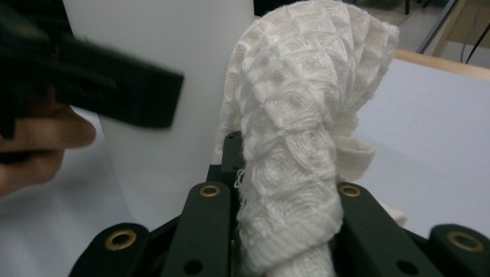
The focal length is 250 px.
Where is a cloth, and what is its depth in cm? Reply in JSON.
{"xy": [295, 150], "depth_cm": 6.2}
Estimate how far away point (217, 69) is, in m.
0.094
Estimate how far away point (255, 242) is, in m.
0.061
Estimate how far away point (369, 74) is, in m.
0.090
